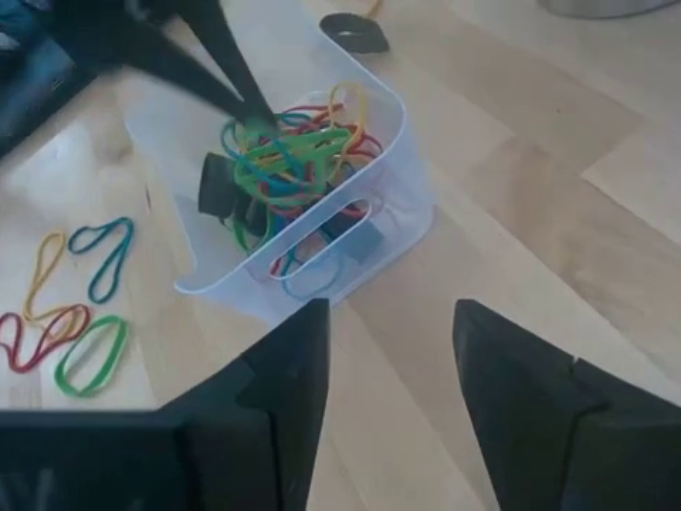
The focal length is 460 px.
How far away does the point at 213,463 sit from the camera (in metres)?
0.04

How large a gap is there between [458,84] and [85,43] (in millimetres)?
227

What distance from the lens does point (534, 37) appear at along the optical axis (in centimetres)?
30.3

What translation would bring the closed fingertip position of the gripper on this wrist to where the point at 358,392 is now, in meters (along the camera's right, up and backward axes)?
(-0.003, -0.053, -0.130)

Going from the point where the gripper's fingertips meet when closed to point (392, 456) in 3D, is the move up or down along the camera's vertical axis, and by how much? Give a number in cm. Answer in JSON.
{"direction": "down", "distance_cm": 7.6}

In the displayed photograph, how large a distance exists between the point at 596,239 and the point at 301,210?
0.16 metres

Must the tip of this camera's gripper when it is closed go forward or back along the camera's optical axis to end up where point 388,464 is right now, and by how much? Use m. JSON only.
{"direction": "forward", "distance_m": 0.106}

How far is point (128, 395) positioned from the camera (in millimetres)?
308

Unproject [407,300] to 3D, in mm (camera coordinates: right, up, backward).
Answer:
(37, -24, -252)

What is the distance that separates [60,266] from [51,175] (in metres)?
0.16

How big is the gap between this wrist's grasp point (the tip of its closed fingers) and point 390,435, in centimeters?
13.1

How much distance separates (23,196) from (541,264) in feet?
1.83

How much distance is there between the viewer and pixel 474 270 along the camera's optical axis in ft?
0.80

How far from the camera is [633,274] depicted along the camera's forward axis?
20.6cm

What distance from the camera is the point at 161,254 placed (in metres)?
0.36

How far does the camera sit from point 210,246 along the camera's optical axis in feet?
1.13

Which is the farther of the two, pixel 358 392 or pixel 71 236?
pixel 71 236

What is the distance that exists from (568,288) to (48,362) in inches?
14.71

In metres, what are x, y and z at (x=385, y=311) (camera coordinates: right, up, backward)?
(0.025, -0.031, -0.254)

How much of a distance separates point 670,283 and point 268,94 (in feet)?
1.10

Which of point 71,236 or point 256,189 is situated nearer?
point 256,189

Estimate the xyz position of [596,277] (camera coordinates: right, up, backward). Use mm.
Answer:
(120, -10, -213)

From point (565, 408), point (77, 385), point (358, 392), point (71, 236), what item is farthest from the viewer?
point (71, 236)

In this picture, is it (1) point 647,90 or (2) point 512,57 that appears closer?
(1) point 647,90

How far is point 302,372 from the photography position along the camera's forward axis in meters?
0.08

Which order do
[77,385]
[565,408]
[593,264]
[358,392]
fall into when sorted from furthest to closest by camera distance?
1. [77,385]
2. [358,392]
3. [593,264]
4. [565,408]

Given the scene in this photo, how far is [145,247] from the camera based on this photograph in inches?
14.92
